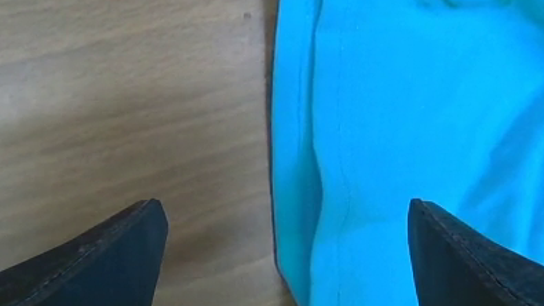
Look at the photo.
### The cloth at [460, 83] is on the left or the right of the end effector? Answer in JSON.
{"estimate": "right"}

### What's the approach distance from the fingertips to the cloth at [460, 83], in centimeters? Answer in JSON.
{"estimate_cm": 9.3}

